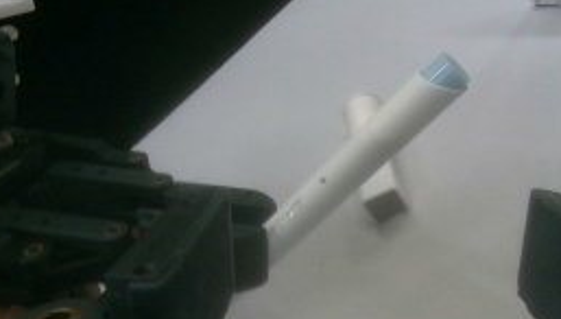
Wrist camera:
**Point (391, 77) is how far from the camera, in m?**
0.334

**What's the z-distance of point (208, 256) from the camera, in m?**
0.084

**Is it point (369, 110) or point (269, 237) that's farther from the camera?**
point (369, 110)

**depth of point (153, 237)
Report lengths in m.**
0.081

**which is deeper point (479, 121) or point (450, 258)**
point (479, 121)

